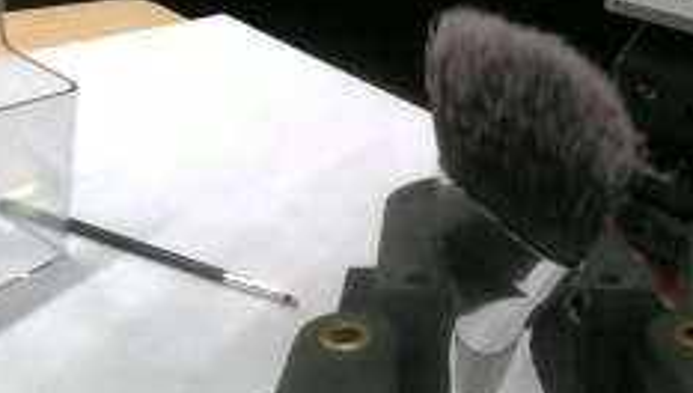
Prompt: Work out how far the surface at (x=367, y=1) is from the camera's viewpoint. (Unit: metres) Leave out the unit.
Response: 1.037

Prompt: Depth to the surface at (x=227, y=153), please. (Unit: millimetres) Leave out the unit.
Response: 418

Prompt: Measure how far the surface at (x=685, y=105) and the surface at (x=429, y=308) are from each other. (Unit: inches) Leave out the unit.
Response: 6.1

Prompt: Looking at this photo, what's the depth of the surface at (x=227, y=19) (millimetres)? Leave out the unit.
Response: 613

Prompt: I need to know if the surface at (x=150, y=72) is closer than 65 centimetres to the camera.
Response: yes

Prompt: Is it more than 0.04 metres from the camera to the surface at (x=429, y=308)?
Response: yes

